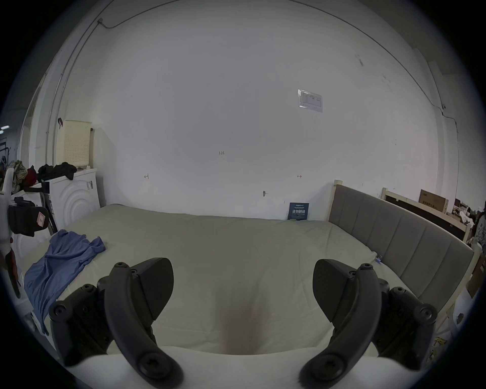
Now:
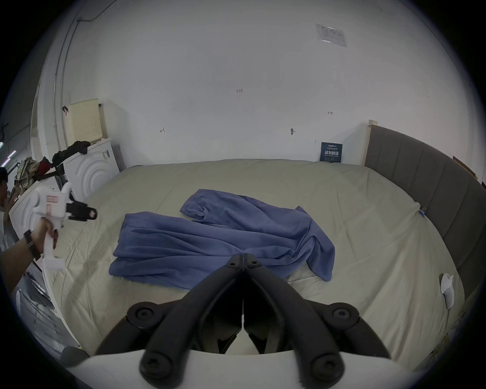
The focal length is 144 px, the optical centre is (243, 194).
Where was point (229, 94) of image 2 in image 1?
[212, 155]
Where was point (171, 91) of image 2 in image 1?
[160, 141]
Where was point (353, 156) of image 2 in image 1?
[318, 214]
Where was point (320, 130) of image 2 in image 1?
[289, 190]
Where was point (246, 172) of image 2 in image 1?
[221, 232]
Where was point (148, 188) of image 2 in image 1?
[132, 236]
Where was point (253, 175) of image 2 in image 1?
[227, 235]
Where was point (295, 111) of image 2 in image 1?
[268, 176]
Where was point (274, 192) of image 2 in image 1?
[245, 254]
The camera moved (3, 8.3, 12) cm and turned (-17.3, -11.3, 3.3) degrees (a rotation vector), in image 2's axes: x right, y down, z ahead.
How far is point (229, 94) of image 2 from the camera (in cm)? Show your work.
In image 1: (212, 155)
Lens distortion: too large to triangulate
Depth by eye ≈ 79.1 cm
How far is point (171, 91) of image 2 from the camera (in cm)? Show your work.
In image 1: (160, 141)
Lens distortion: too large to triangulate
Depth by eye ≈ 79.6 cm
